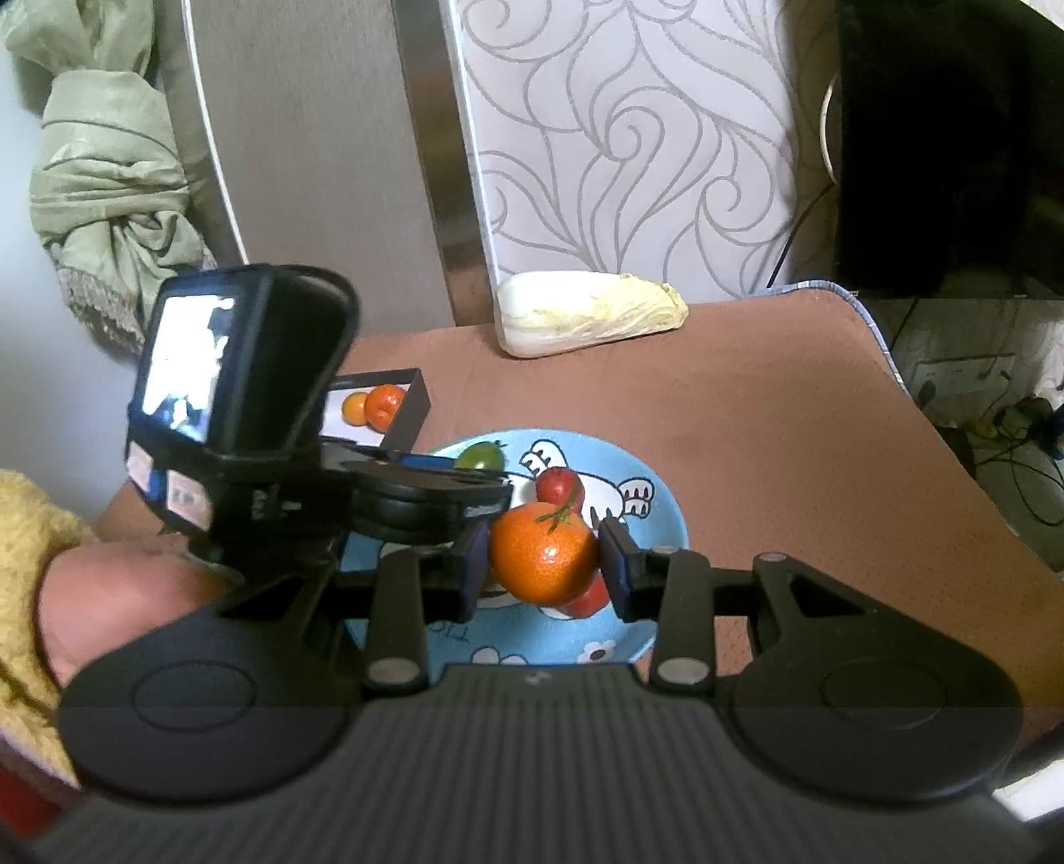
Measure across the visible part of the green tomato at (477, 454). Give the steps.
Actual size ≈ 2.5 cm
Opposite edges: (461, 453), (504, 457)
Size in the image = √((504 - 461)² + (457 - 453)²) = 43 px
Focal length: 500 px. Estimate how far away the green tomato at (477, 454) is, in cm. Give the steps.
Distance from the camera = focal length · actual size / size in the image = 500 · 2.5 / 43 = 29.1 cm
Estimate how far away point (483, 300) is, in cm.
60.6
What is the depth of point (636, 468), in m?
0.310
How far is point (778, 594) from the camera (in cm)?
7.3
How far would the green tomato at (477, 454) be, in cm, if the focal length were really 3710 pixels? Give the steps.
Distance from the camera = focal length · actual size / size in the image = 3710 · 2.5 / 43 = 215.7 cm
